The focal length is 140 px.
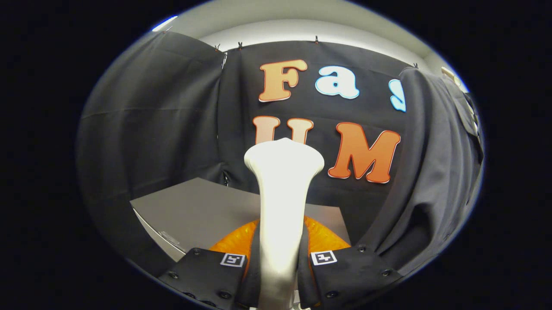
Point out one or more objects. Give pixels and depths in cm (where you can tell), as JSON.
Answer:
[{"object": "dark garment", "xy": [435, 172]}, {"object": "white garment steamer", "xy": [282, 193], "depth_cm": 11.7}, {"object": "grey table", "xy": [202, 211], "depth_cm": 28.8}]

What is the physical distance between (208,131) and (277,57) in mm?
740

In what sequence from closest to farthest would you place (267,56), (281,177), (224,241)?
(224,241) < (281,177) < (267,56)

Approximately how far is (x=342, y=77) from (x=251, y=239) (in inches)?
35.81

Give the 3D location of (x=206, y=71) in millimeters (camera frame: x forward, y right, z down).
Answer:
(661, -484, -681)

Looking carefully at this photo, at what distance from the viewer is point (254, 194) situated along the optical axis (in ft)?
1.399

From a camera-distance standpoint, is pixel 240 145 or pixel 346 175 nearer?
pixel 346 175

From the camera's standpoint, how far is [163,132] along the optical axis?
1.663 feet

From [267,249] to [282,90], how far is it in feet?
2.827

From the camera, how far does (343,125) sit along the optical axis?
654 millimetres

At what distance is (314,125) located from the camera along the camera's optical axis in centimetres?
72.0

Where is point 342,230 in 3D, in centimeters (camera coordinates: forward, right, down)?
(26.5, 14.6, 18.5)

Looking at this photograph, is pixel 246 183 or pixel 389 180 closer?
pixel 389 180

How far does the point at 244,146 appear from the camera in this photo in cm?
90.6

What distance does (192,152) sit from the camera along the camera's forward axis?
0.707m

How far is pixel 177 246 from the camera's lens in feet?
0.500

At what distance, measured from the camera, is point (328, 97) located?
67.3cm

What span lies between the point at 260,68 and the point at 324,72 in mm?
421
